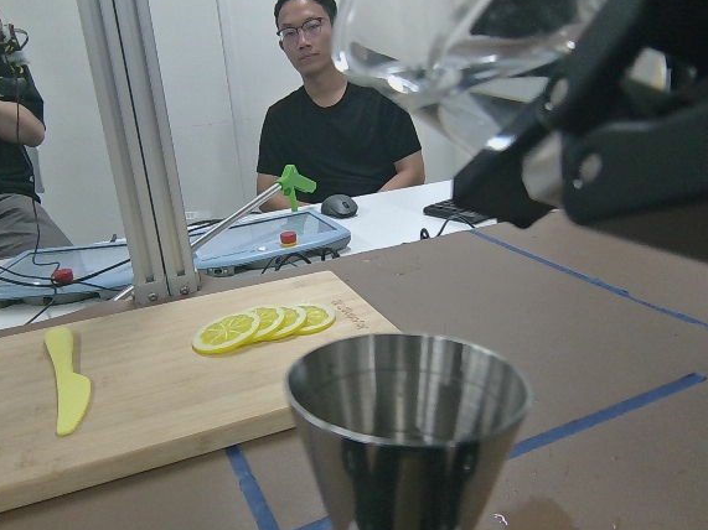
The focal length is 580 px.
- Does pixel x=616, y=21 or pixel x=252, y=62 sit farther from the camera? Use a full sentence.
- Of pixel x=616, y=21 and pixel x=252, y=62, the more distant from the viewpoint is pixel x=252, y=62.
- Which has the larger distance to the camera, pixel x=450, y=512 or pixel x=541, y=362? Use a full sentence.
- Checking pixel x=450, y=512 against pixel x=541, y=362, the farther from the camera turns out to be pixel x=541, y=362.
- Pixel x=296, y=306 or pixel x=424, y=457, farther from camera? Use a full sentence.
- Depth comparison of pixel x=296, y=306 and pixel x=424, y=457: the farther is pixel x=296, y=306.
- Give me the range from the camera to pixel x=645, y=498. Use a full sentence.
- Pixel x=645, y=498 has a depth from the camera of 31.3 cm.
